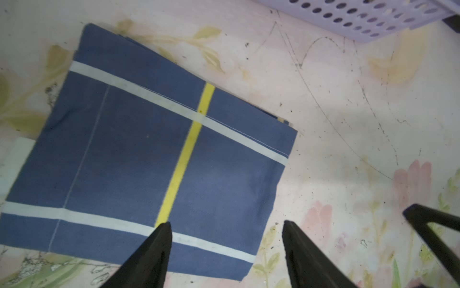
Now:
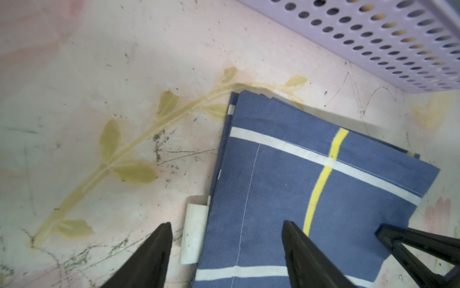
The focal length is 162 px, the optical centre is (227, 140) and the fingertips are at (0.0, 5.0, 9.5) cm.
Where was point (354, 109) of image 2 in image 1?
[286, 62]
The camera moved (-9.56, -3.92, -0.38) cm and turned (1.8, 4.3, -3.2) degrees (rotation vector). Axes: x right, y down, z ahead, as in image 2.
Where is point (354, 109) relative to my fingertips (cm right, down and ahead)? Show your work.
Match in image 1: (286, 62)
Lens distortion: small
With the camera's turn undone = (286, 62) rotated by (-1.8, -4.3, 3.2) degrees = (276, 73)
Disparity in x = 276 - 354 = -78 px
Pixels from centre = 276 - 227 = 49 px
Depth = (focal length * move right - pixels from centre * move ahead) / disparity = (162 * (-9.56) - 49 * (-0.38)) / (-78) = (-1548.72 - (-18.62)) / (-78) = -1530.1 / (-78) = 19.6 cm
Right of the camera ≈ 15.4 cm
Down from the camera ≈ -3.5 cm
Offset = (right, down, depth) - fingertips = (15.4, -3.5, 19.6) - (0.0, 5.0, 9.5) = (15.4, -8.5, 10.1) cm
Between the fingers? no
